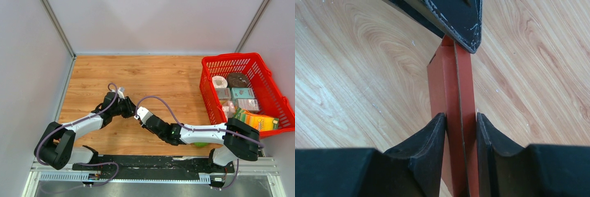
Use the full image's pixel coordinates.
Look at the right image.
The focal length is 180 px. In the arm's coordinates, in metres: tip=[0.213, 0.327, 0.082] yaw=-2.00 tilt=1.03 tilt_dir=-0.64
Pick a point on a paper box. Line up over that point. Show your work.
Paper box: at (454, 82)
Going straight down, the gripper lands at: (452, 118)
Offset right in the image ≈ -0.003 m
Offset up in the image ≈ 0.028 m
Image right, in the arm's axes = (cos(yaw), sin(yaw)) = (cos(-2.00), sin(-2.00)) = (-0.416, -0.909)
Image up, in the arm's axes = (-sin(yaw), cos(yaw)) = (0.909, -0.416)
Move = offset right × image right + offset up × image up = -0.003 × (-0.416, -0.909) + 0.028 × (0.909, -0.416) = (0.027, -0.009) m
New position = tip + move = (0.213, 0.327) + (0.027, -0.009) = (0.240, 0.318) m
Length of the move = √(0.027² + (-0.009)²) = 0.028 m
Already lined up (within 0.02 m)? 0.028 ≥ 0.02, so no
